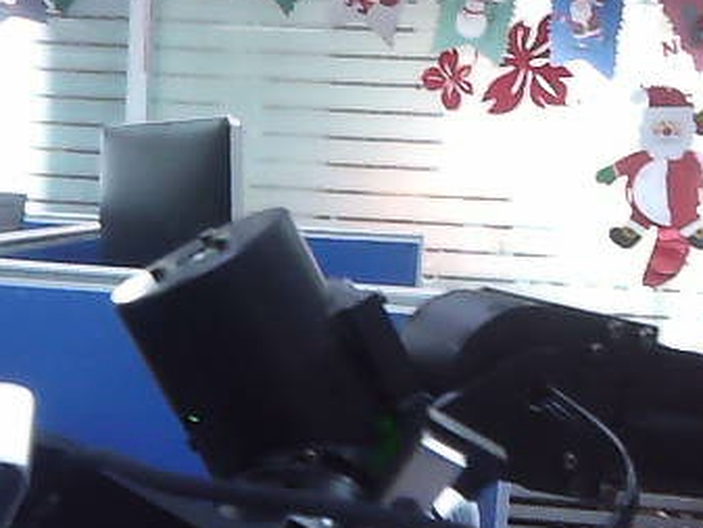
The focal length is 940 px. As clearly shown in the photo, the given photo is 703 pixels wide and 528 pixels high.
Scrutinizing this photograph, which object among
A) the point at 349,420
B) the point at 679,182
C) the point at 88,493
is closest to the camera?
the point at 88,493

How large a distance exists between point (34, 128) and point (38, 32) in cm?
20.8

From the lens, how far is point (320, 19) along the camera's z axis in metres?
2.014

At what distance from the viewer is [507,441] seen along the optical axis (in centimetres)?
30.1

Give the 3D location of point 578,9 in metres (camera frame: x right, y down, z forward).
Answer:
(0.454, -0.514, 2.000)

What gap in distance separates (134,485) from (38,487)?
2.2cm

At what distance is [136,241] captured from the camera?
981mm

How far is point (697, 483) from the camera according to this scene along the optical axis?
0.317 meters

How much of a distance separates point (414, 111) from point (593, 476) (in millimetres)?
1751

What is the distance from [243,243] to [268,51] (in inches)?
70.96

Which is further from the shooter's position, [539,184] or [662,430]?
[539,184]

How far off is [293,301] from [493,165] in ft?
5.801

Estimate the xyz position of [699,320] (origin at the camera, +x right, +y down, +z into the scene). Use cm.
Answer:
(69.8, 11.6, 201.0)

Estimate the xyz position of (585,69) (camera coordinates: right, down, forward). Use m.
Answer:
(0.468, -0.392, 2.001)

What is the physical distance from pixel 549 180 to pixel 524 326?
5.712 feet

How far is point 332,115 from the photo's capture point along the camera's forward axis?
2.016 m

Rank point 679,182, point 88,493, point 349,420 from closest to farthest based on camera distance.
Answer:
point 88,493 → point 349,420 → point 679,182

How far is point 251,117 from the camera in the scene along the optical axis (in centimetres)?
202.0

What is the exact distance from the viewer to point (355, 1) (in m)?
2.008

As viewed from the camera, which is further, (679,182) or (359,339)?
(679,182)

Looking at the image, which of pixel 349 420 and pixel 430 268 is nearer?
pixel 349 420

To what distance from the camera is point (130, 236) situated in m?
0.991

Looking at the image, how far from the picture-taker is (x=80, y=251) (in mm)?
1143
